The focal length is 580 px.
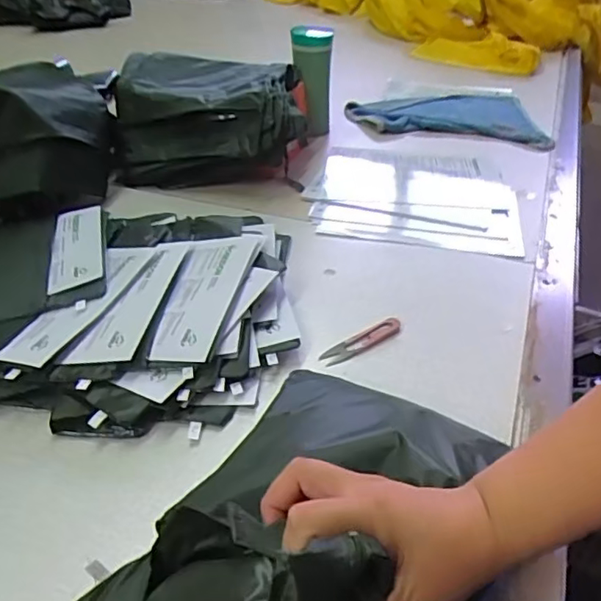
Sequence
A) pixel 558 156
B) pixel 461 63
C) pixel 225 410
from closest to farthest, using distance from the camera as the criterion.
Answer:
pixel 225 410, pixel 558 156, pixel 461 63

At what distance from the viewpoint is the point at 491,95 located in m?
1.414

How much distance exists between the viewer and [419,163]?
1.079 meters

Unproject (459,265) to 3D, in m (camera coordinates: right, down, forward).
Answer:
(0.214, -0.047, 0.782)

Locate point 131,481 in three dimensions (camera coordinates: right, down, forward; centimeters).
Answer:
(-14.6, 15.6, 50.1)

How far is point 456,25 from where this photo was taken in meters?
1.793

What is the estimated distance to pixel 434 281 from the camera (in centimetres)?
74.6

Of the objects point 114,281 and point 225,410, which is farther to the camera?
point 114,281

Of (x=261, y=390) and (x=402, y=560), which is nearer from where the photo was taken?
(x=402, y=560)

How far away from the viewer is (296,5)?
7.373ft

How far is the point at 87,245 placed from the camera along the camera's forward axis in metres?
0.719

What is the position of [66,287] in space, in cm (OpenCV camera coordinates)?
(-26.0, -1.4, 64.3)

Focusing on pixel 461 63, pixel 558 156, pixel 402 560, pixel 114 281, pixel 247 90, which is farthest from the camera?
pixel 461 63

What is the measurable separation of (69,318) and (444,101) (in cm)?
103.7

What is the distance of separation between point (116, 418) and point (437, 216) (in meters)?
0.574

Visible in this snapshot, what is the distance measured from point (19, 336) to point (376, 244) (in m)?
0.467

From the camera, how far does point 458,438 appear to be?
456 millimetres

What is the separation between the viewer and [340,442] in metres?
0.432

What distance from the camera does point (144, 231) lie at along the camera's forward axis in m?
0.739

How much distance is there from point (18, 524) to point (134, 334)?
196 mm

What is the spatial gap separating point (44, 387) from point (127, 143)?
1.678ft

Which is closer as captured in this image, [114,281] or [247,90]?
[114,281]

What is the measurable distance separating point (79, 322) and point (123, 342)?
65 millimetres
